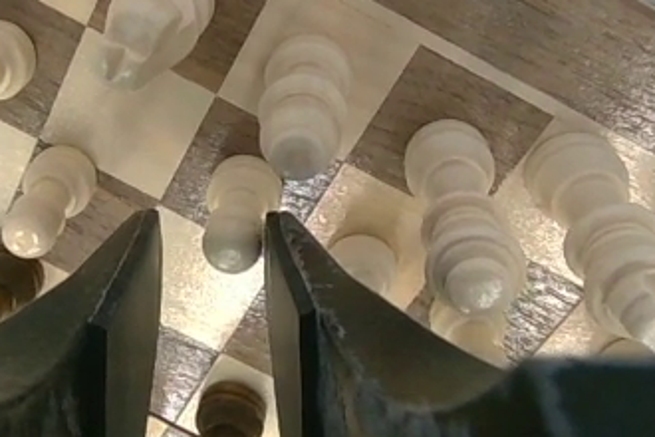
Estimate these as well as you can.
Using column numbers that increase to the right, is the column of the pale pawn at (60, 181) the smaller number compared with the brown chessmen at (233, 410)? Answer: yes
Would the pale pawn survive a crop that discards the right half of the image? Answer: yes
